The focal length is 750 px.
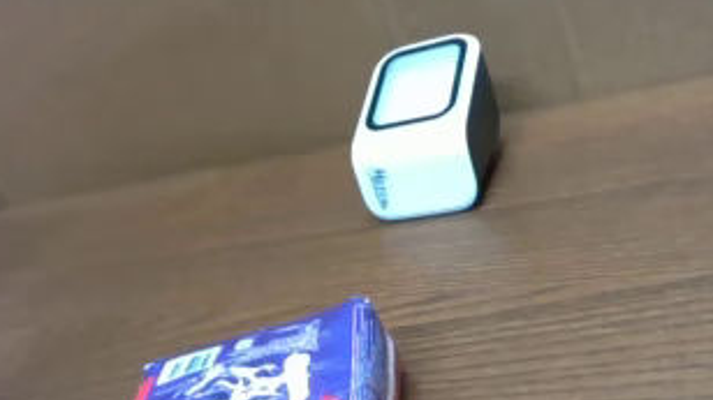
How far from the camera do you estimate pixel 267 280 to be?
55.5 centimetres

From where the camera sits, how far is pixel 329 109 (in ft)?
2.462

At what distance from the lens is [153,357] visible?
52.4cm

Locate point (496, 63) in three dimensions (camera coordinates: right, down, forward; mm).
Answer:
(122, -116, 649)

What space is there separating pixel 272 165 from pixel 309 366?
0.455 m

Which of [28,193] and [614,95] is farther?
[28,193]

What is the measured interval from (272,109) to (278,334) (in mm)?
447

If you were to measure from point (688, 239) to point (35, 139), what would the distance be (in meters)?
0.803

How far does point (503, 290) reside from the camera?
0.430m

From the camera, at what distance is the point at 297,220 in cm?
63.1

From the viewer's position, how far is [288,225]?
0.628 meters

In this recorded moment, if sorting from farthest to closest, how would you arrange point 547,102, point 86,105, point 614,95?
1. point 86,105
2. point 547,102
3. point 614,95

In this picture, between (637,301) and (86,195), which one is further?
(86,195)

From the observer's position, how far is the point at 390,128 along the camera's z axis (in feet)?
1.777

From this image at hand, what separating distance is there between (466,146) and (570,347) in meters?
0.187

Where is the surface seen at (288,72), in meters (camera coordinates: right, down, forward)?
(-0.062, -0.120, 0.748)

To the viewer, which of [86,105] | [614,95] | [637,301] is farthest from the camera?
[86,105]

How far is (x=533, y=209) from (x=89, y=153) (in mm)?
616

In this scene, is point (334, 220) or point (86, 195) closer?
point (334, 220)

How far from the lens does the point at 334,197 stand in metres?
0.640

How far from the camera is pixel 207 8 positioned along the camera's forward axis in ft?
2.455

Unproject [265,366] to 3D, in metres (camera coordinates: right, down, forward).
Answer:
(-0.041, 0.077, 0.345)

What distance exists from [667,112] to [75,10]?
596 mm
